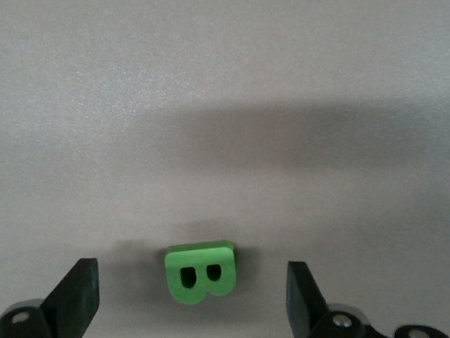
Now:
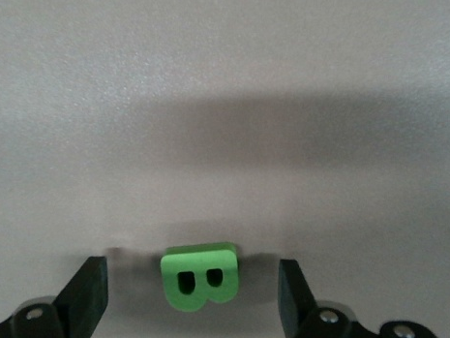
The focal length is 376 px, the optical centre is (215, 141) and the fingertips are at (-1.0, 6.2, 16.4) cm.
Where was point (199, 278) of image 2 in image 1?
[200, 273]
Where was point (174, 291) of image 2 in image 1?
[177, 285]
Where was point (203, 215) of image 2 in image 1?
[203, 216]
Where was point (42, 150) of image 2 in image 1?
[56, 159]
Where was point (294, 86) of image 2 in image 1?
[284, 98]
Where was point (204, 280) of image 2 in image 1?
[204, 274]
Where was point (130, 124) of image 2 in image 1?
[136, 134]
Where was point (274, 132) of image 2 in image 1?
[266, 139]
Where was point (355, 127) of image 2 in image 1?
[340, 134]
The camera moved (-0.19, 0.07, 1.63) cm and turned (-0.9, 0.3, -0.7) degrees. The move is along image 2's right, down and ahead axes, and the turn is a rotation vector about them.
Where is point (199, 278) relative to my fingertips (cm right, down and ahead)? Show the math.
In image 1: (200, 273)
Lens distortion: small
Without the rotation = (200, 273) rotated by (0.9, -0.3, 0.7) degrees = (197, 266)
Disparity in y = 266 - 278 = -12 px
Pixels from centre = 266 - 141 = 125 px
Depth = (focal length * move down - pixels from centre * move ahead) / disparity = (376 * 0.07 - 125 * 1.63) / (-12) = (26.32 - 203.75) / (-12) = -177.43 / (-12) = 14.8 cm
Right of the camera = (x - centre x) * depth / focal length = (199 - 215) * 14.8 / 376 = -0.6 cm
Down from the camera = (y - centre y) * depth / focal length = (278 - 141) * 14.8 / 376 = 5.4 cm
Offset = (right, down, depth) - fingertips = (-0.6, 5.4, 14.8) - (-1.0, 6.2, 16.4) = (0.4, -0.8, -1.6) cm
Between the fingers? yes
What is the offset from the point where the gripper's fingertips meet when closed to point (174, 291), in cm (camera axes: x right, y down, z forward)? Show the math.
In image 1: (177, 285)
Lens distortion: small, but the parallax is too slight for a reliable depth
Depth ≈ 15.3 cm
Right of the camera = (x - centre x) * depth / focal length = (174 - 215) * 15.3 / 376 = -1.7 cm
Down from the camera = (y - centre y) * depth / focal length = (291 - 141) * 15.3 / 376 = 6.1 cm
Offset = (right, down, depth) - fingertips = (-1.7, 6.1, 15.3) - (-1.0, 6.2, 16.4) = (-0.7, -0.1, -1.1) cm
Between the fingers? yes
